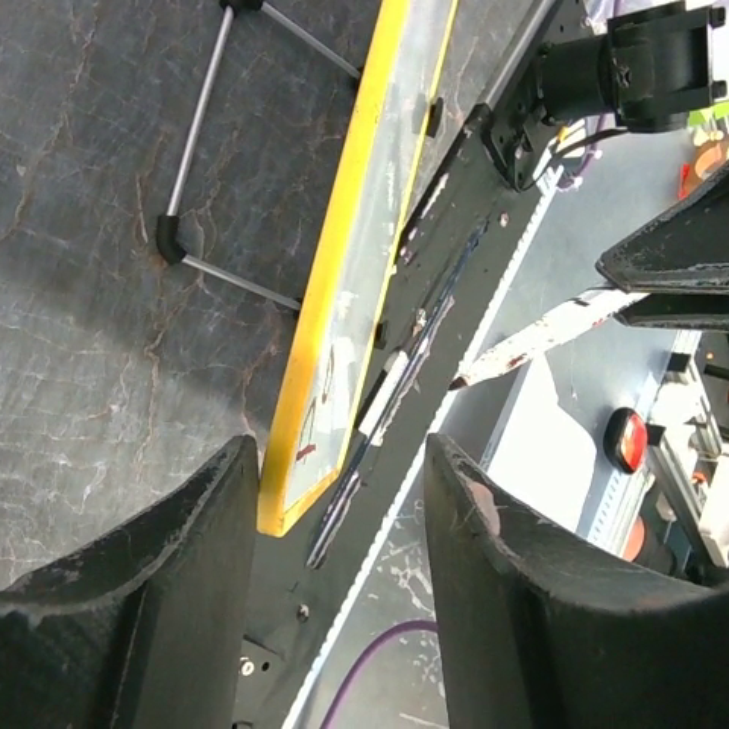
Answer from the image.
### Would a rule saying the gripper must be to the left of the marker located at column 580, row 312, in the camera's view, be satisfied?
yes

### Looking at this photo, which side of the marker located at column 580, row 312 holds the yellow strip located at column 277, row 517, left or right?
left

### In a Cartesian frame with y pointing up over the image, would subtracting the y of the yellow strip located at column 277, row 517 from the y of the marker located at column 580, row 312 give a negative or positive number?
positive

